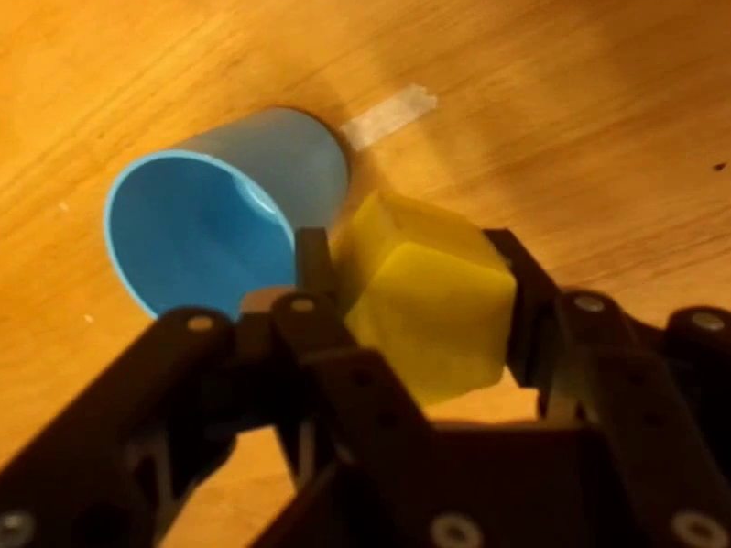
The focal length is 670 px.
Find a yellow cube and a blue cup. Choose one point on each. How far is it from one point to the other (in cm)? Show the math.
Yellow cube: pixel (426, 280), depth ≈ 14.1 cm
Blue cup: pixel (211, 201), depth ≈ 29.2 cm
Offset across the image ≈ 6.7 cm
Depth offset = 29.2 − 14.1 = 15.1 cm
Total distance = √(offset across the image² + depth offset²) = √(6.7² + 15.1²) = 16.5 cm
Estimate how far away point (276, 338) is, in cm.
11.9
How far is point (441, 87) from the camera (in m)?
0.261
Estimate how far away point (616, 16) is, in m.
0.227
